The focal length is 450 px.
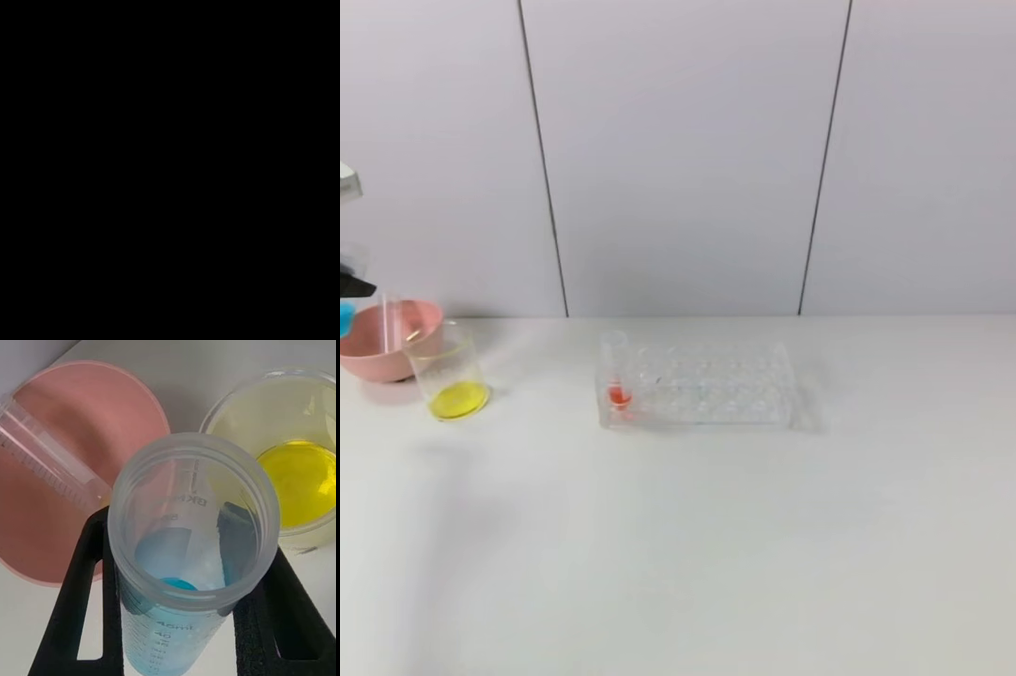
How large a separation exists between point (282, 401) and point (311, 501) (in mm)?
87

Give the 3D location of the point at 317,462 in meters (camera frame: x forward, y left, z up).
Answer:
(0.312, -0.099, 0.030)

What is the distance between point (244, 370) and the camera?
0.35 meters

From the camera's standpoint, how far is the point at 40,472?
1.033 feet

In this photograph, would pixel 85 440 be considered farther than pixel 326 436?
Yes

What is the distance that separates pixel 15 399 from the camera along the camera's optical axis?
1.036ft

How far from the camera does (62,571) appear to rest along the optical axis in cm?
30.8

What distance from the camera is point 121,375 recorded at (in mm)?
288

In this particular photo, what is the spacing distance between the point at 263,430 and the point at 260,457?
4.2 cm

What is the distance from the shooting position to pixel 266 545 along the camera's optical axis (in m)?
0.09

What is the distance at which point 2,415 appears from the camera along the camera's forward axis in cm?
29.5

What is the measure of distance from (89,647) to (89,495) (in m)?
0.12

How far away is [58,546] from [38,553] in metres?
0.02

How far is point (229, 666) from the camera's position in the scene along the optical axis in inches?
12.35

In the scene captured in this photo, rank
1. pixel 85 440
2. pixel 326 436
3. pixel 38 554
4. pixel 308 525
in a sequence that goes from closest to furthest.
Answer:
1. pixel 308 525
2. pixel 326 436
3. pixel 38 554
4. pixel 85 440

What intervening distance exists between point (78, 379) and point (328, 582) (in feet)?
0.71

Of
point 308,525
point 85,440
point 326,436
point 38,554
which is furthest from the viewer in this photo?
point 85,440

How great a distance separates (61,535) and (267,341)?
212mm

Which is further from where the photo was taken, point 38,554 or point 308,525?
point 38,554

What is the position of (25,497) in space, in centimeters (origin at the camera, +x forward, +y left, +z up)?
(34.4, 11.1, 0.8)

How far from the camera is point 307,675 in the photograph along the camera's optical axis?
0.07m

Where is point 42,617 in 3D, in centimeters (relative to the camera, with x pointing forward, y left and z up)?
(36.9, 10.7, -9.3)

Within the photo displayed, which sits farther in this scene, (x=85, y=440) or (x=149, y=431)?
(x=85, y=440)
